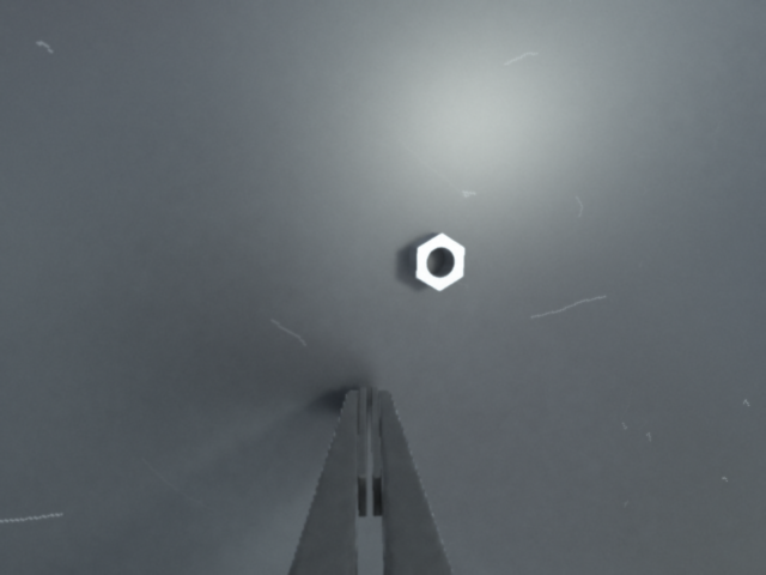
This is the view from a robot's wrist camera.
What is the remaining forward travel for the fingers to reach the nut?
12 mm

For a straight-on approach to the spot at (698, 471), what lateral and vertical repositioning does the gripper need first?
right: 87 mm; down: 38 mm

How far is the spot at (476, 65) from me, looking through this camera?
105 mm

